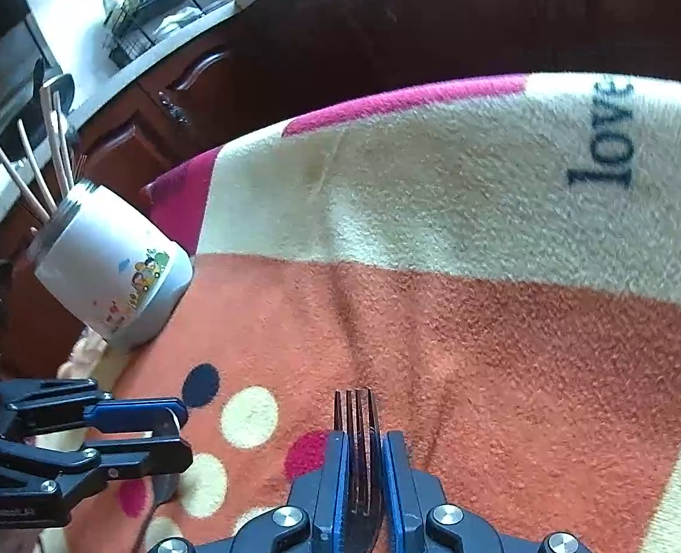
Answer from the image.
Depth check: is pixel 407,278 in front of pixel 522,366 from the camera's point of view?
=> no
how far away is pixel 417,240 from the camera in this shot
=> 0.162 meters
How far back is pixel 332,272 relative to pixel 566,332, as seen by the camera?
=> 0.083 meters
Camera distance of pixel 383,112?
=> 0.185 meters
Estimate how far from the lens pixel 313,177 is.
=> 0.220 meters
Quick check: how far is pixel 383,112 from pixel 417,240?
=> 0.076 meters
